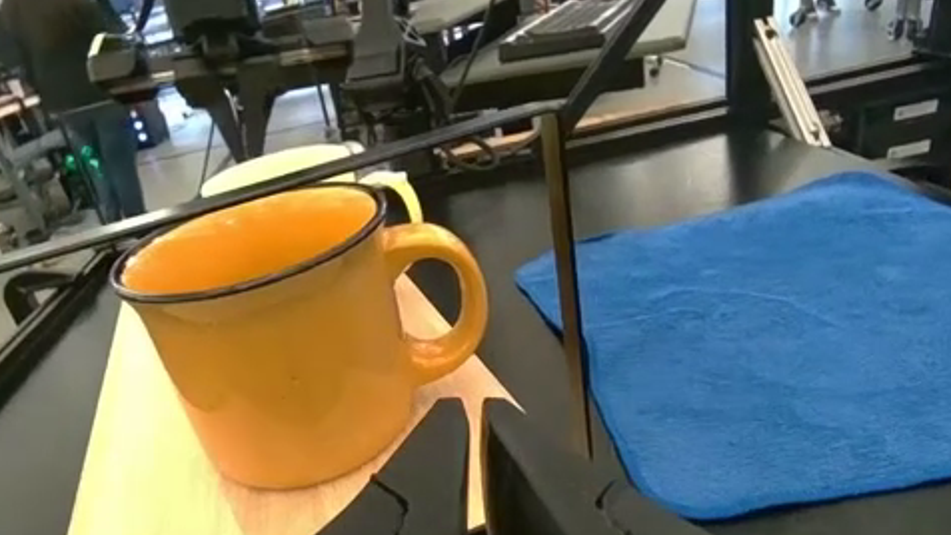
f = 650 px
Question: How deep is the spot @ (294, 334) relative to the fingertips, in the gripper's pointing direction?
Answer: 0.112 m

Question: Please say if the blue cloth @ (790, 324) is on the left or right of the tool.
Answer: Right

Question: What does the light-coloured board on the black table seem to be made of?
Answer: It seems to be made of wood.

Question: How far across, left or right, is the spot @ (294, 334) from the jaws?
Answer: Left by 0.052 m

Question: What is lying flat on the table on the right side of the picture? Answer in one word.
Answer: Cloth

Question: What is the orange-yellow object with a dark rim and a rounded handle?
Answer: A mug

